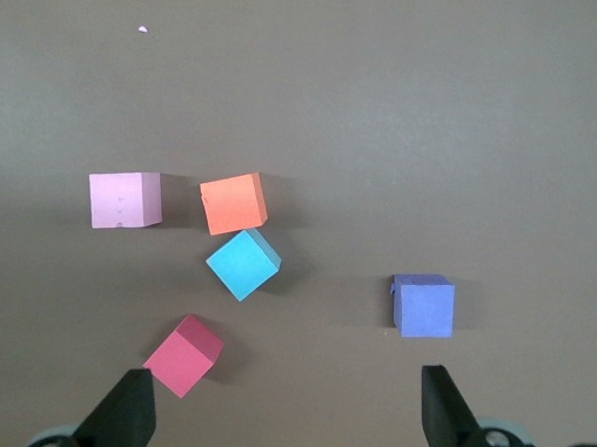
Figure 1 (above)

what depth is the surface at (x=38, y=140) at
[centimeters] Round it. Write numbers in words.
Fifty-eight centimetres
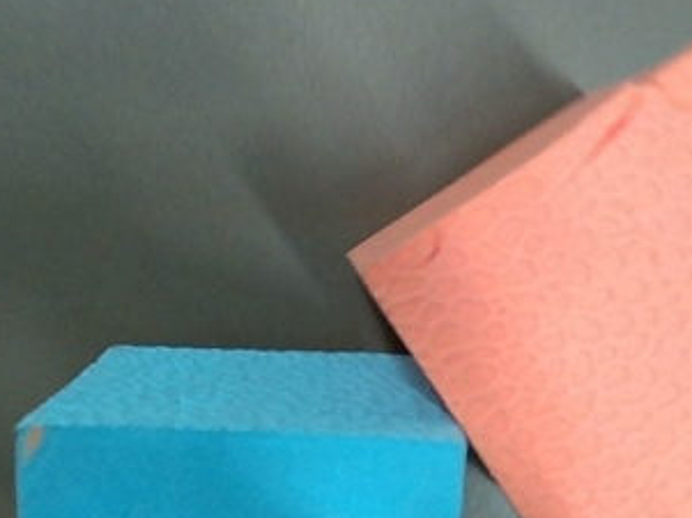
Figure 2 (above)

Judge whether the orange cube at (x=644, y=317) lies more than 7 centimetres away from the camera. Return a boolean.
True
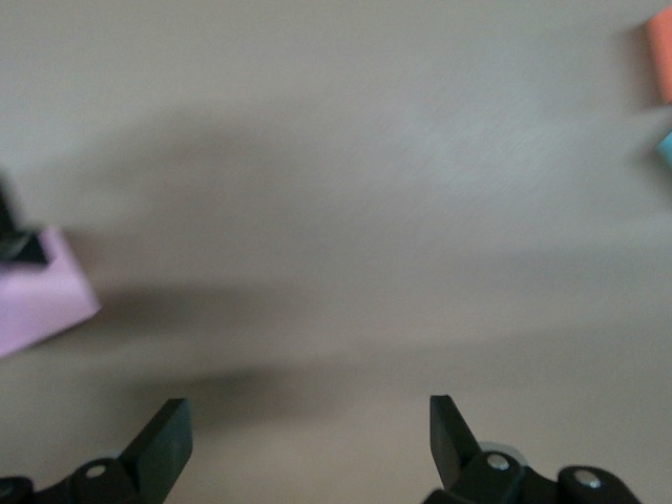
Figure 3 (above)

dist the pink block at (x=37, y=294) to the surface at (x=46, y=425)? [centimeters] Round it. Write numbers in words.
Nine centimetres
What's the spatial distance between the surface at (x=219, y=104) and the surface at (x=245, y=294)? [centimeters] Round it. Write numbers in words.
Thirteen centimetres
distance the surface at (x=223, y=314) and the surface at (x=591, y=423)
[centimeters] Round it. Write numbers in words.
Twenty-nine centimetres
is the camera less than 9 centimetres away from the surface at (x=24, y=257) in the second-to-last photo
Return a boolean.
False
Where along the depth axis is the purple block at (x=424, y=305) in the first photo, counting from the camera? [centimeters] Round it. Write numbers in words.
Fifty-one centimetres
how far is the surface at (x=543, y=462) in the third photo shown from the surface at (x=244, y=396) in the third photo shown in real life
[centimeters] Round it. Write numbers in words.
Twenty-three centimetres
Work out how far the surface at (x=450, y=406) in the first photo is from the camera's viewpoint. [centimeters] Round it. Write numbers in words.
Twelve centimetres
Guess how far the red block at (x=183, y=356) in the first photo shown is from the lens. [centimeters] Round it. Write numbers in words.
Fifty-four centimetres
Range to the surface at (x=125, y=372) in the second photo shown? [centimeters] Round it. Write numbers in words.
Fourteen centimetres
